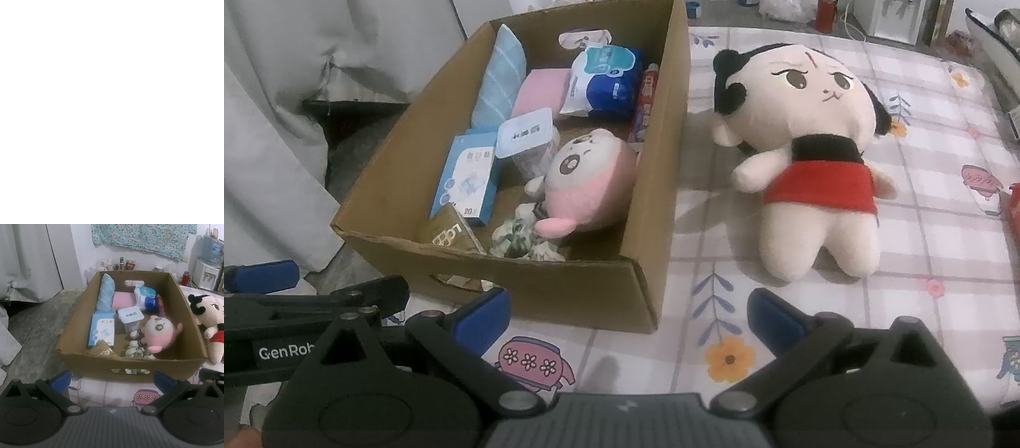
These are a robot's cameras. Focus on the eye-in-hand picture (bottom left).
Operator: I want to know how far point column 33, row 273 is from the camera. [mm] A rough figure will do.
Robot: 1068
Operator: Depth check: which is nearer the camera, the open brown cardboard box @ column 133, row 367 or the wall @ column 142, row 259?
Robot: open brown cardboard box
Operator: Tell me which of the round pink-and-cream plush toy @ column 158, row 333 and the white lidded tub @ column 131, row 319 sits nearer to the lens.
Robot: round pink-and-cream plush toy
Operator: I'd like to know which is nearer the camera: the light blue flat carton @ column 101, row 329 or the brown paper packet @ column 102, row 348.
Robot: brown paper packet
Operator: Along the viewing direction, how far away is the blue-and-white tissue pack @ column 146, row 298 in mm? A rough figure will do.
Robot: 367
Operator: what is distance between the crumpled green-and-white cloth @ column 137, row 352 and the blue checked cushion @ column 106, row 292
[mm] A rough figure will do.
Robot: 260
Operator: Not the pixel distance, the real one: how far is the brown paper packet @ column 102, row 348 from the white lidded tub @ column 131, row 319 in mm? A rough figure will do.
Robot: 101
